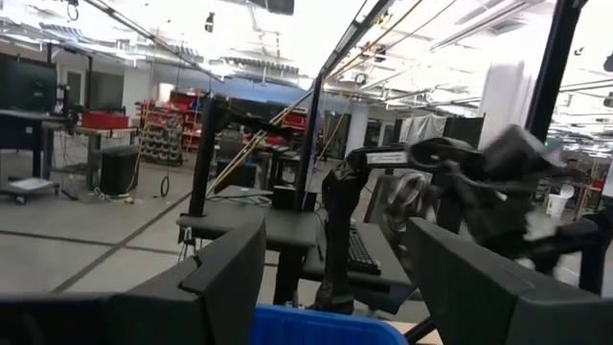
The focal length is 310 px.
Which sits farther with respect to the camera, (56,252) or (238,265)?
(56,252)

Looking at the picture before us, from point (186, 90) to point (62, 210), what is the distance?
8.536ft

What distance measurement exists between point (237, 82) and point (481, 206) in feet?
16.441

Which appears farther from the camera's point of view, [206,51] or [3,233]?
[206,51]

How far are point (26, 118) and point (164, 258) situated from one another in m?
2.093

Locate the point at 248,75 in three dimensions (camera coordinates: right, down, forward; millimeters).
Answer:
(-975, -1609, 4976)

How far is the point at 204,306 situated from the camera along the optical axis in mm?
57

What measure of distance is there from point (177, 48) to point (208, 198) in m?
4.326

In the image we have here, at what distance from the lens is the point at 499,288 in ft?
0.203

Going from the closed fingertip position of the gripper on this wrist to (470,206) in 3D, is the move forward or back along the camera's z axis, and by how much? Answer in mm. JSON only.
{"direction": "forward", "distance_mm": 314}

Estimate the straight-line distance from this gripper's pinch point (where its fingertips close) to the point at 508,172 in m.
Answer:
0.393

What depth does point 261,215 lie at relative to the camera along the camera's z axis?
1.129 meters

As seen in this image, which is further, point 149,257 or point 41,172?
point 41,172

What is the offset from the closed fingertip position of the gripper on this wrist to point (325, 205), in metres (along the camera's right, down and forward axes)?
(0.025, 0.047, 0.576)

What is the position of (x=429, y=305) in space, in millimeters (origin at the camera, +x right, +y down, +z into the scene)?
(35, 38, 90)

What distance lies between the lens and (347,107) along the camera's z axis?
503.8 cm

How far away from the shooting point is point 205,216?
1028 millimetres

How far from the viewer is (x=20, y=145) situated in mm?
3180

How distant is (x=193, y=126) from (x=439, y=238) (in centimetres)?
537.2

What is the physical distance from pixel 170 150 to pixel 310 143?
14.803ft

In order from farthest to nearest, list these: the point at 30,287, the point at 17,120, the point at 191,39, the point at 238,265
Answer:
the point at 191,39
the point at 17,120
the point at 30,287
the point at 238,265

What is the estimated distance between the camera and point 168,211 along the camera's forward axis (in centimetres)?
340.5

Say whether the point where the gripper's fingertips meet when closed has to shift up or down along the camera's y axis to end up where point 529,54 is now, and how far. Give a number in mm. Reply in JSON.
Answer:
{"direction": "up", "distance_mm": 1309}

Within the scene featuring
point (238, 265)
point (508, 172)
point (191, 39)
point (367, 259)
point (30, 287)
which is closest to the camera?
point (238, 265)

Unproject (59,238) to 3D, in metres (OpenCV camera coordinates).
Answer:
(-2.000, 0.503, 2.459)

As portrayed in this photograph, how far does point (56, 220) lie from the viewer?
8.969 ft

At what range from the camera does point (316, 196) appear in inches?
49.21
